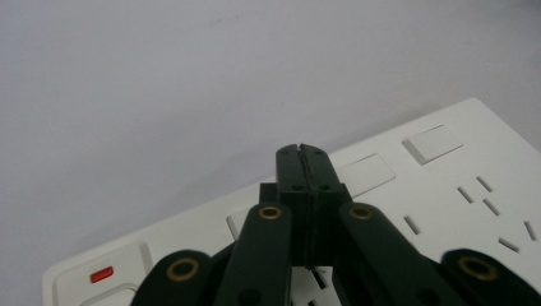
### How much distance separates the camera from pixel (425, 93)? Roughly is fine.
188 millimeters

### whether pixel (271, 78) is farther from the viewer than pixel (105, 218)
Yes

### Need depth of pixel (502, 45) from the camera. Roughly is fine.
227 millimeters

### Which is farther away in this picture, pixel (135, 50) or pixel (106, 170)?
Pixel (135, 50)

### What is the distance between the camera and pixel (18, 31)? Roughly is fine.
189 millimeters

### what's the real distance pixel (106, 170) to pixel (18, 31)
Roughly is fine.
138 millimeters

